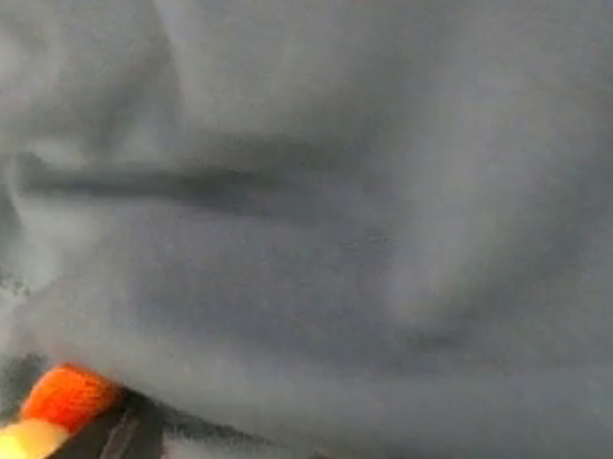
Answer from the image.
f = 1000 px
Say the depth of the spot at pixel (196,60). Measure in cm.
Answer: 13 cm
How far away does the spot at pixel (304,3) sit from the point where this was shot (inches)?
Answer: 5 in
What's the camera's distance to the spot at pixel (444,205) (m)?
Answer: 0.12 m
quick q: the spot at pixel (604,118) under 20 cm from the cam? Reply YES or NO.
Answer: YES
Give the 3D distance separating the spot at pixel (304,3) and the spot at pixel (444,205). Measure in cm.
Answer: 3 cm
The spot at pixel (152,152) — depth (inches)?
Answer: 6 in
